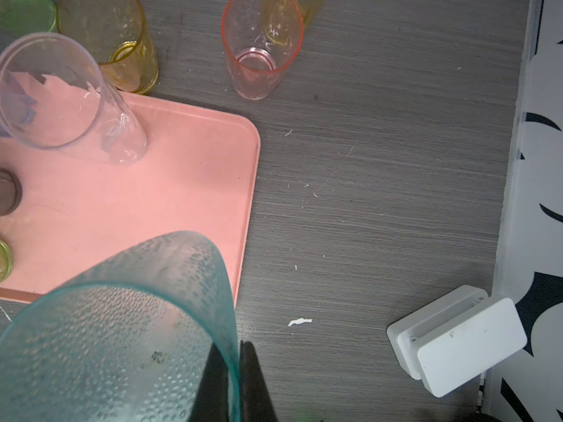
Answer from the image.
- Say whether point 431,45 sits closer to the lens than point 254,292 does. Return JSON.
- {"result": false}
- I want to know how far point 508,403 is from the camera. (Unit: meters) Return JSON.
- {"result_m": 0.437}
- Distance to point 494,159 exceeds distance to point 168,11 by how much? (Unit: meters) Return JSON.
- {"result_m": 0.100}
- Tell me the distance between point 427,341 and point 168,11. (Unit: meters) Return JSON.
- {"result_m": 0.518}
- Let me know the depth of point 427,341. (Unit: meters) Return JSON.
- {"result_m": 0.330}
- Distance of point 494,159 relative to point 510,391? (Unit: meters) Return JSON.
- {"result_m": 0.337}
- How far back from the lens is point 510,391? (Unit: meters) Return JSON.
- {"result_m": 0.438}
